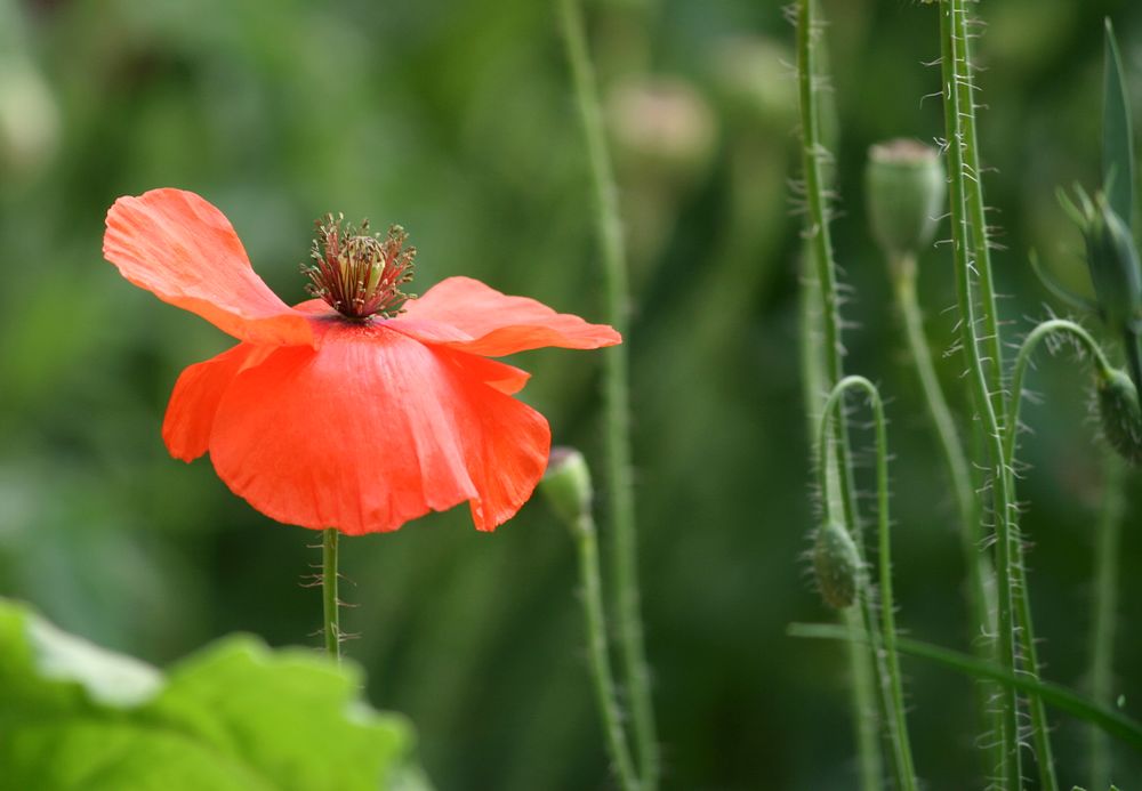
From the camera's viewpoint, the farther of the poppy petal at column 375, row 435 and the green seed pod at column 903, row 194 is the green seed pod.
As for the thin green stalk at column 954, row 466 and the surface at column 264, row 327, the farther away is the thin green stalk at column 954, row 466.
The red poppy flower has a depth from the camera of 298 mm.
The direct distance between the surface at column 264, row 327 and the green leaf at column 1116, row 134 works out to 108 mm.
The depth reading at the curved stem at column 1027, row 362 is 313 mm.
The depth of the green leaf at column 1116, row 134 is 296 mm.
